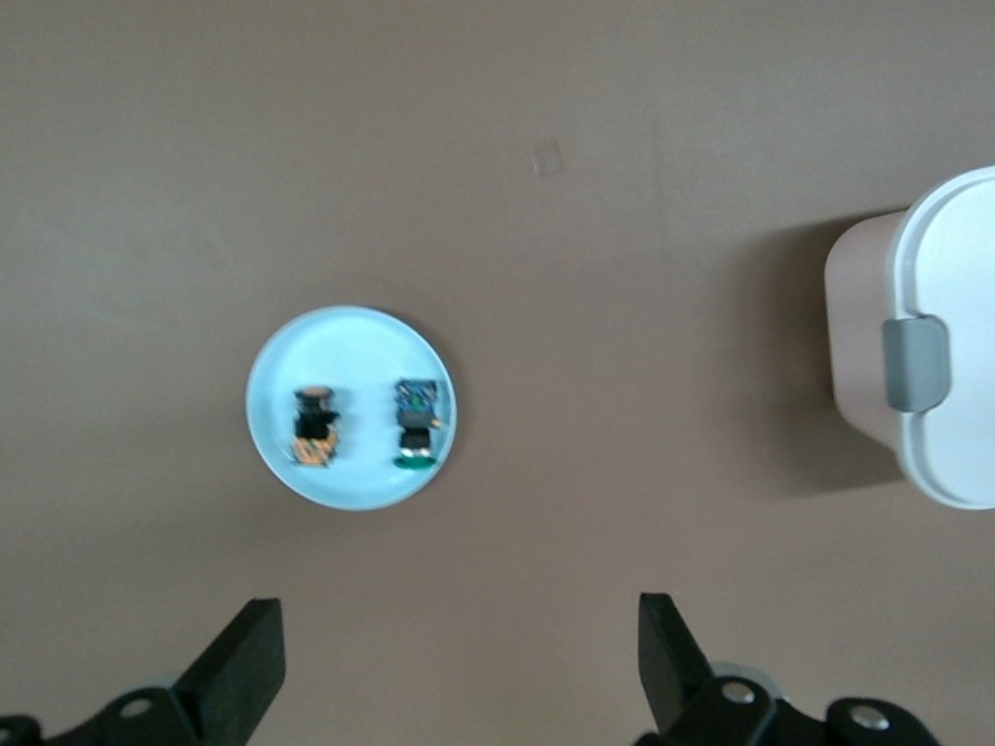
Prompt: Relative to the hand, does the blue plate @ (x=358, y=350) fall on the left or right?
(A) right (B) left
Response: B

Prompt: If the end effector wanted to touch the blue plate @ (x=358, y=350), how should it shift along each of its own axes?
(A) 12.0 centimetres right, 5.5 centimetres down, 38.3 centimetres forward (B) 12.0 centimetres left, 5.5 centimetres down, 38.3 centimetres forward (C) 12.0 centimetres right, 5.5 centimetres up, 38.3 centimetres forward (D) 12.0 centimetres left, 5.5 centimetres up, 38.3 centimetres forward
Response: D

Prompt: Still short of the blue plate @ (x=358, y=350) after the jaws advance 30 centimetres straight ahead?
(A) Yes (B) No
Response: A

